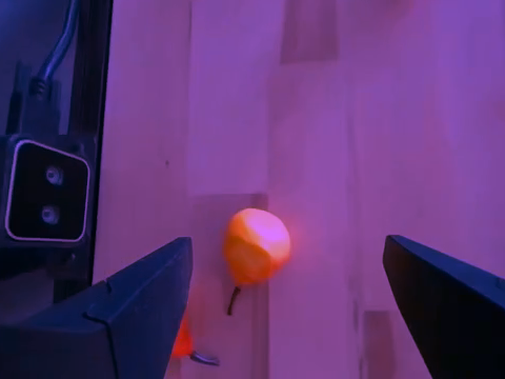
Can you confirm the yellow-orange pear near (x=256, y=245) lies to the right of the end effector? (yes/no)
no
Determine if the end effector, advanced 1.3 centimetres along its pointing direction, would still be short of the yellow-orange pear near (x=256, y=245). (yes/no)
yes
